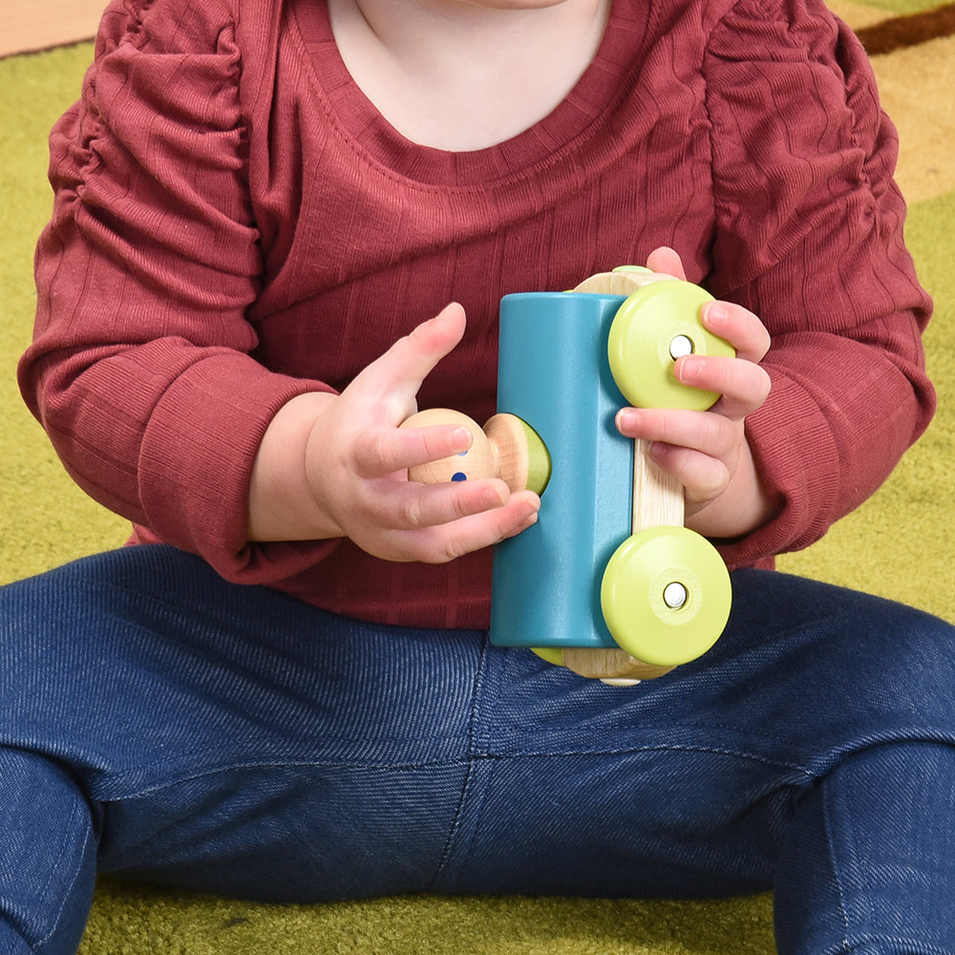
Grasp planning: width of the green wooden disc @ (x=666, y=596)?
4.4 cm

How far away from the viewer does the green wooden disc @ (x=666, y=596) sit?
64.0 cm

